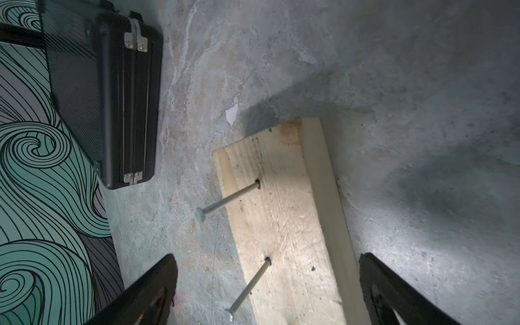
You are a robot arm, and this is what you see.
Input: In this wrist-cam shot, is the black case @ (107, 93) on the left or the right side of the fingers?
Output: Left
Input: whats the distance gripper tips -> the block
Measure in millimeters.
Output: 27 mm
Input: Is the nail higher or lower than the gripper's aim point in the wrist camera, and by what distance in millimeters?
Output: Down by 34 mm
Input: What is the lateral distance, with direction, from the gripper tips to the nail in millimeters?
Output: Left by 11 mm
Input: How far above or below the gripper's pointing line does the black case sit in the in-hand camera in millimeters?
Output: Up by 59 mm
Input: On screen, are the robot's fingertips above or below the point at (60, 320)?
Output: Above
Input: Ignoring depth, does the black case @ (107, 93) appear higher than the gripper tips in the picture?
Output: Yes
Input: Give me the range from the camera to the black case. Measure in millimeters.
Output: 210 mm
